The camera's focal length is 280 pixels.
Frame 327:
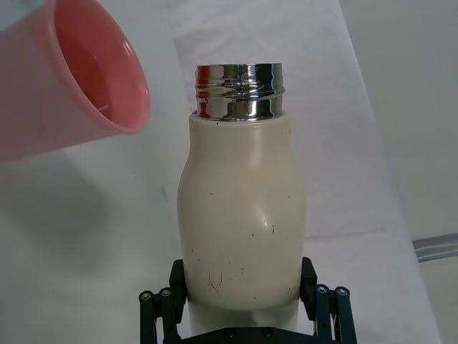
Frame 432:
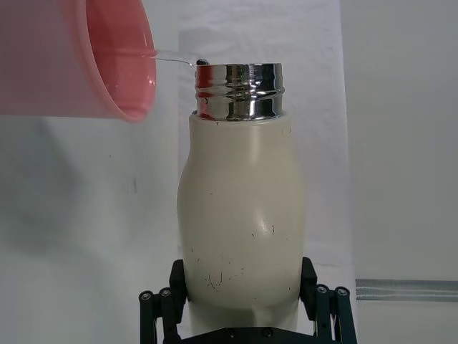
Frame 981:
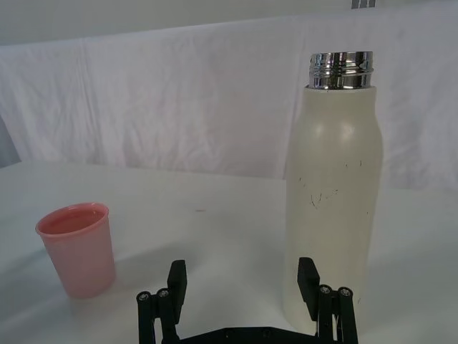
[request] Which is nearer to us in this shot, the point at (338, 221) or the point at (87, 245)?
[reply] point at (338, 221)
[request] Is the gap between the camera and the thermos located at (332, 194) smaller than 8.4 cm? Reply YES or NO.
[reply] NO
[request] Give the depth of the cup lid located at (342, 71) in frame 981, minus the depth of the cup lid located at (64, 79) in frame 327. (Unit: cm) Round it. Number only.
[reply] 8
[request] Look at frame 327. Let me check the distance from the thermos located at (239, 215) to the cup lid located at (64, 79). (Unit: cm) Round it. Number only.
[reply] 9
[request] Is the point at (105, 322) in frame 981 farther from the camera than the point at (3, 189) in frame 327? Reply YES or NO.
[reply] YES
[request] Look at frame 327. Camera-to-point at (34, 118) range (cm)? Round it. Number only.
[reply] 12
